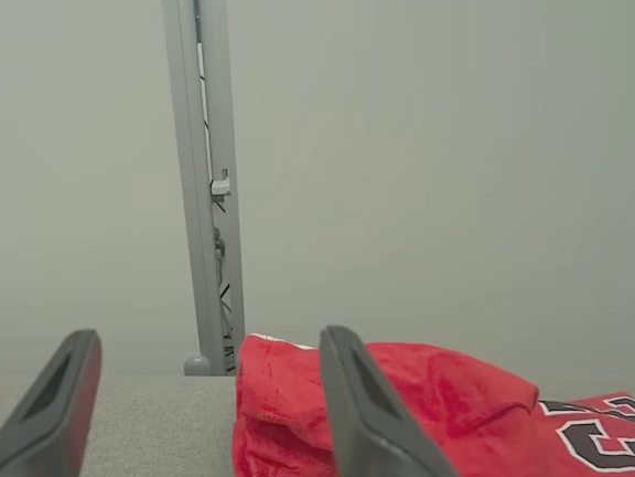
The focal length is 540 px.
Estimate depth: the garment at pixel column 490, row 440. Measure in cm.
29.5 cm
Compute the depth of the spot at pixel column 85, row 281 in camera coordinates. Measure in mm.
717 mm
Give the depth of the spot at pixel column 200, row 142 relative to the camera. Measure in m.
0.703 m
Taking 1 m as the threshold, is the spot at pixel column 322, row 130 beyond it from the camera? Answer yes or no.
no
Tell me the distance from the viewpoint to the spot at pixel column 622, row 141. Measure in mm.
714 mm
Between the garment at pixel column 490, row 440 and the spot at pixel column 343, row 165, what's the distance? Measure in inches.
18.4 in
